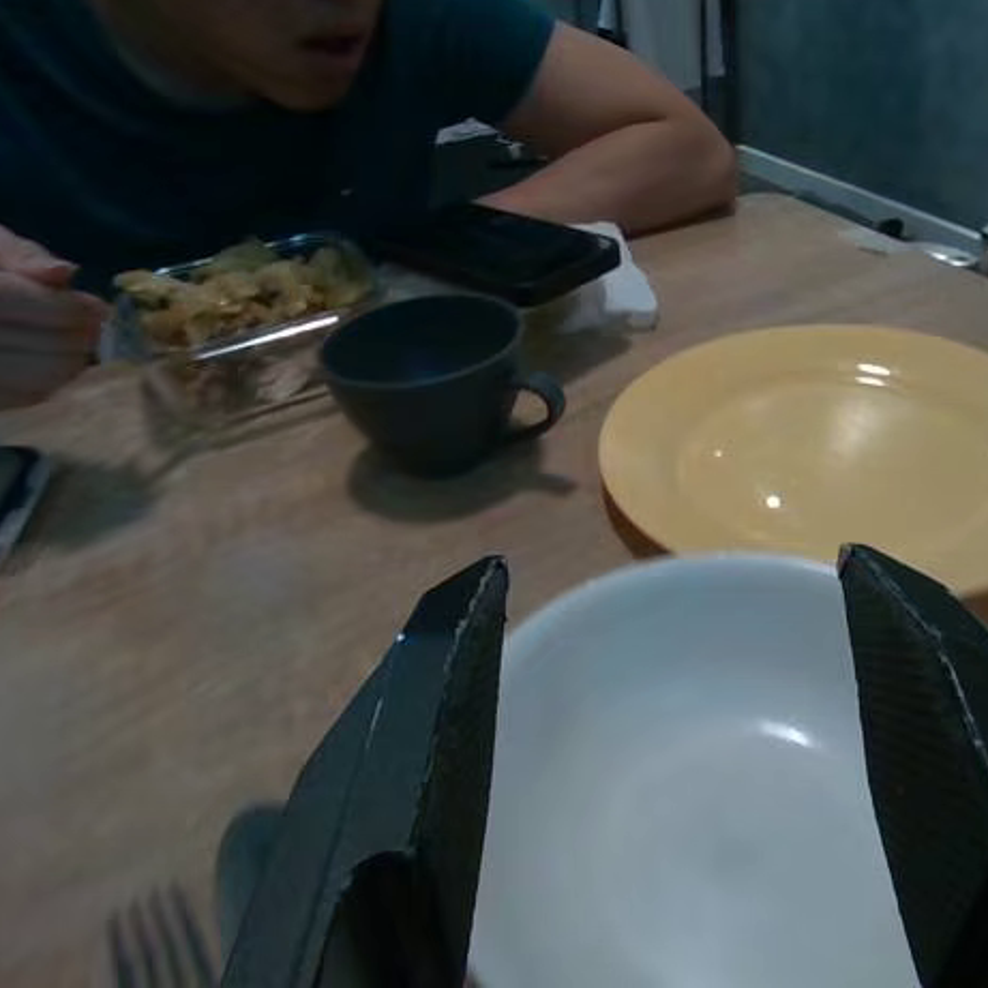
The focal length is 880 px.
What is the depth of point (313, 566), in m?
0.38
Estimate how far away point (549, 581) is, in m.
0.35
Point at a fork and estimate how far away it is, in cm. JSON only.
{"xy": [157, 946], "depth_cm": 24.3}
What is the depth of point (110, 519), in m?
0.42
